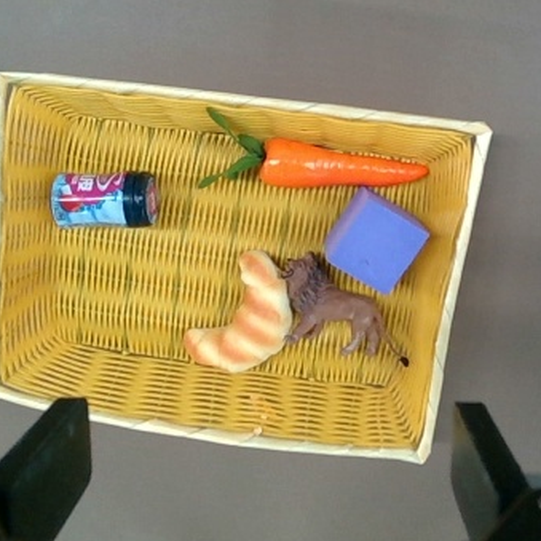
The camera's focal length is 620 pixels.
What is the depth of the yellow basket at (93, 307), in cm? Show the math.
True size ≈ 28.9 cm
Edge pixels: (206, 439), (244, 98)
Size in pixels = √((244 - 206)² + (439 - 98)²) = 343 px
Depth = focal length × true size / size in pixels = 620 × 28.9 / 343 = 52.2 cm
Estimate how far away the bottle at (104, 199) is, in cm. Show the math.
True size ≈ 8.5 cm
Edge pixels: (51, 201), (156, 198)
Size in pixels = √((156 - 51)² + (201 - 198)²) = 105 px
Depth = focal length × true size / size in pixels = 620 × 8.5 / 105 = 50.2 cm
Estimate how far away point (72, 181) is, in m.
0.51
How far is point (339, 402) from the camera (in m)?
0.56
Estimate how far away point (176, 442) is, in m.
0.60
